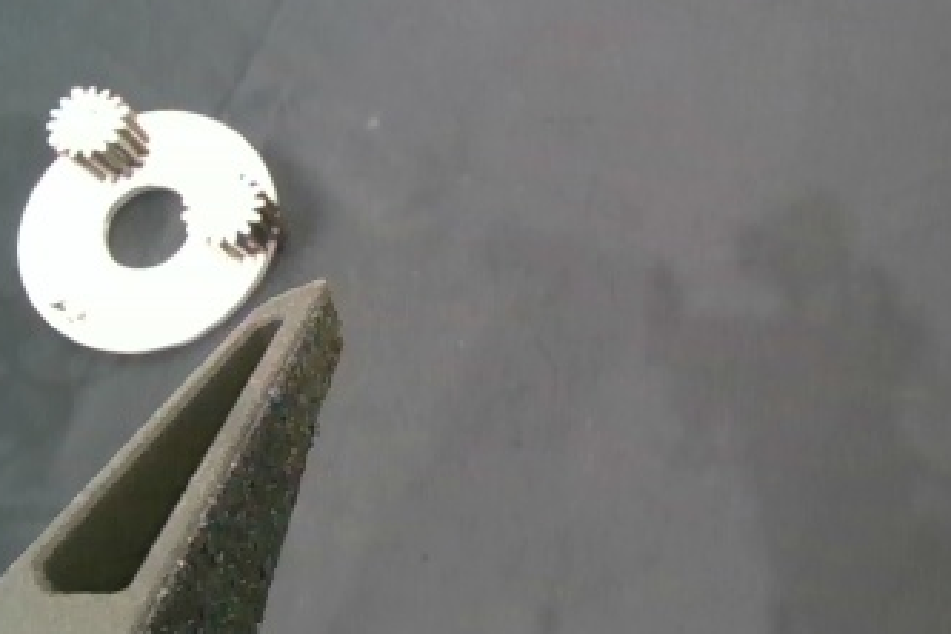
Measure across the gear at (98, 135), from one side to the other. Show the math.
Real size ≈ 3.9 cm
Edges: (80, 164), (120, 101)
Apparent size = √((120 − 80)² + (164 − 101)²) = 75 px
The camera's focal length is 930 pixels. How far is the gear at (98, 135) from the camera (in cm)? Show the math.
Depth = focal length × real size / apparent size = 930 × 3.9 / 75 = 48.4 cm
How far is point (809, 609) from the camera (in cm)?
43.2
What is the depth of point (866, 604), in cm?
43.2
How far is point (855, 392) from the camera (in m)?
0.461
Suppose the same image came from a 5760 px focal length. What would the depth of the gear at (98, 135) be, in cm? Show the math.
Depth = focal length × real size / apparent size = 5760 × 3.9 / 75 = 299.5 cm
